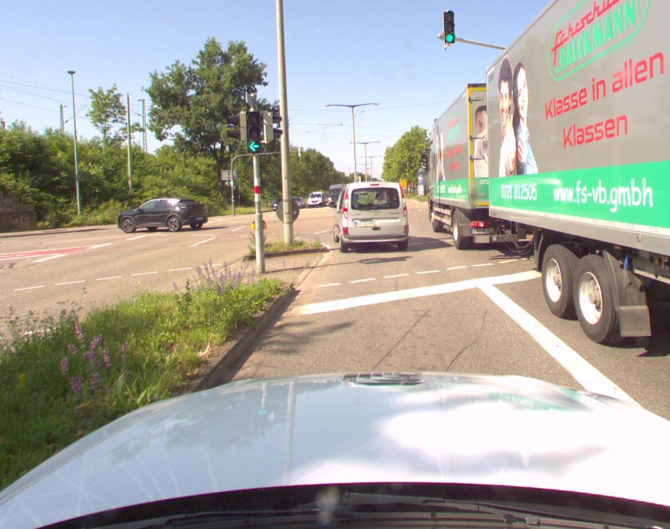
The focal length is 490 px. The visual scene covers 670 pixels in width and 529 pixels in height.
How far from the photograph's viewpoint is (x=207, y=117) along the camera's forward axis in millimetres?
56421

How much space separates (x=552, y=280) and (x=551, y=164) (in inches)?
55.3

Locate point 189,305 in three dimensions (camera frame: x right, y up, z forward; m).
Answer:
(-1.66, -0.44, 5.97)

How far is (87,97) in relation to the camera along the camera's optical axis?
141 ft

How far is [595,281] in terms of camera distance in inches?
187

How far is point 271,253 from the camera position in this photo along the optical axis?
40.2 ft

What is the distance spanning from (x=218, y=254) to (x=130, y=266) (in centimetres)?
218

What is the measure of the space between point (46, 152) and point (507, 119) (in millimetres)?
37369

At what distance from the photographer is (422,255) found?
11.6 meters

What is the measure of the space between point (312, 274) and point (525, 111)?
4966 millimetres

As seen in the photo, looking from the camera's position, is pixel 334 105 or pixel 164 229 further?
pixel 334 105

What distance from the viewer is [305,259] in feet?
37.3

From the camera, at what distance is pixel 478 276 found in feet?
27.3

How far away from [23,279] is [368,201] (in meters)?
7.96

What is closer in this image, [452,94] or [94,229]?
[452,94]

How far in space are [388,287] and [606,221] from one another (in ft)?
13.0

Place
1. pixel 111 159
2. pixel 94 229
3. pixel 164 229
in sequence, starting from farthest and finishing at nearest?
pixel 111 159 > pixel 94 229 > pixel 164 229

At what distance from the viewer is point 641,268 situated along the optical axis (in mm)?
3980

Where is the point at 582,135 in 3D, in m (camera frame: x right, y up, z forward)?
(2.36, 1.19, 4.31)

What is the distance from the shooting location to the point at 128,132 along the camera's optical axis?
3861cm

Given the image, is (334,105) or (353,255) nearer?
(353,255)

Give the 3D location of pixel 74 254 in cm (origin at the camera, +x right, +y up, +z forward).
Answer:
(-834, 42, 1669)

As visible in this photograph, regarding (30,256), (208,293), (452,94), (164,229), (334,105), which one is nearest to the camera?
(208,293)
